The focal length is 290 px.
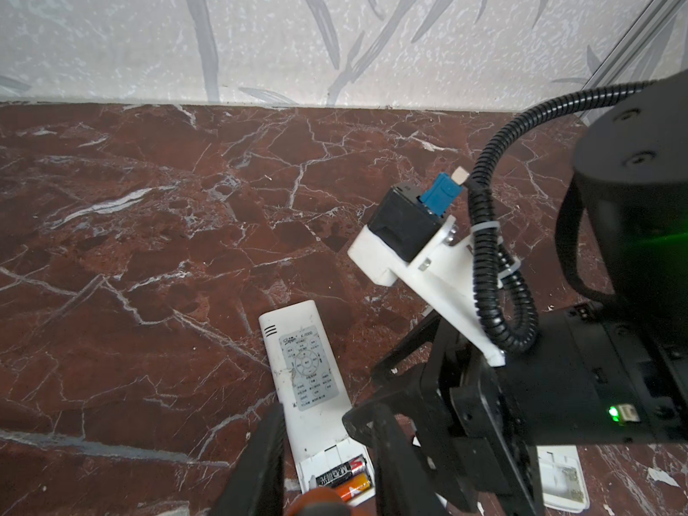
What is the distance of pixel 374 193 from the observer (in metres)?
0.41

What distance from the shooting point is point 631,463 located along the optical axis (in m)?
0.28

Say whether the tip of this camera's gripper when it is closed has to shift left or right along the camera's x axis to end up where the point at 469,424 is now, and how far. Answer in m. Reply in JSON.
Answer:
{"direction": "right", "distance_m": 0.056}

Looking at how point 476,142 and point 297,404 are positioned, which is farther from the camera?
point 476,142

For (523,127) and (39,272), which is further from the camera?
(39,272)

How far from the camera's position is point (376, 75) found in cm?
52.7

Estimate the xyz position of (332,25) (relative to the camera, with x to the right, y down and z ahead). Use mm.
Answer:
(-19, -338, 448)

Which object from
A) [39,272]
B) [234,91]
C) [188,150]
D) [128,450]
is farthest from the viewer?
[234,91]

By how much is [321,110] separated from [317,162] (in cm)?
13.0

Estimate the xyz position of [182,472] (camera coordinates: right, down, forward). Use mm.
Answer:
(-119, 147, 208)

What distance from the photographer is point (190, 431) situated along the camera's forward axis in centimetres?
22.2

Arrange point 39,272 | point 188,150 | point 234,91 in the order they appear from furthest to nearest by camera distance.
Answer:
point 234,91, point 188,150, point 39,272

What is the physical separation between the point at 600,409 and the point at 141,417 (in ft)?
0.94

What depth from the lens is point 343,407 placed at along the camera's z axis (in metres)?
0.24

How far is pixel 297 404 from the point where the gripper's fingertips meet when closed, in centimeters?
15.3

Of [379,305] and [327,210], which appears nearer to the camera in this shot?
[379,305]

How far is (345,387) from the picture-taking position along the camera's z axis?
0.25 m

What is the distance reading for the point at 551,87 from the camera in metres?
0.66

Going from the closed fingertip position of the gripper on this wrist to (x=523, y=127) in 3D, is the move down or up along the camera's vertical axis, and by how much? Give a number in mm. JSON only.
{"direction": "up", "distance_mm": 114}

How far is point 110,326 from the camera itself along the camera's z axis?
24.9 cm

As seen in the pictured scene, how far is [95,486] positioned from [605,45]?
100.3 cm

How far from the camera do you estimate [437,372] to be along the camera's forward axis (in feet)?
0.46

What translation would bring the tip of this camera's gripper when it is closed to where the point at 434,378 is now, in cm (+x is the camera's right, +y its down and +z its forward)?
(4.6, 0.2, 4.2)

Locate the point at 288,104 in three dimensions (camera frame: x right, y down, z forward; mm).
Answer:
(-100, -256, 514)

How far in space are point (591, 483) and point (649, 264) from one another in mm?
281

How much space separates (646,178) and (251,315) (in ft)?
0.90

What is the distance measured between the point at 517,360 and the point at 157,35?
54.5cm
